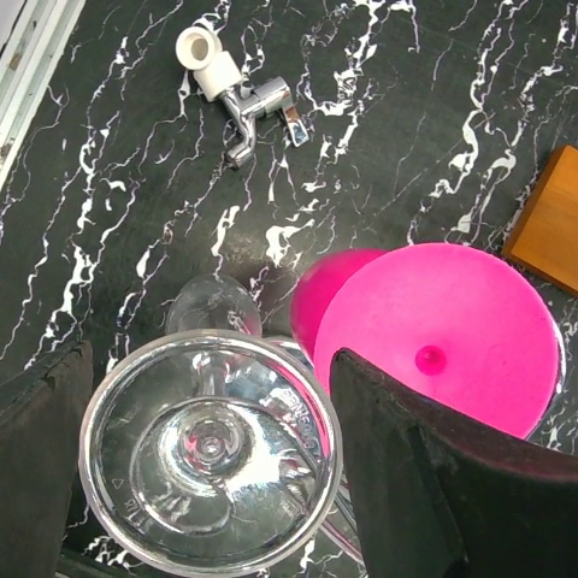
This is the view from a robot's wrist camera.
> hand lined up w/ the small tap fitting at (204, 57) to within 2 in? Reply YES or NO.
NO
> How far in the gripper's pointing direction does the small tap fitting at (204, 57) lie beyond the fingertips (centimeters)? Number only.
36.8
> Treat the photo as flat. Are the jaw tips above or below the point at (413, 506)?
above
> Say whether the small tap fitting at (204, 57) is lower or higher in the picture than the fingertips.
higher
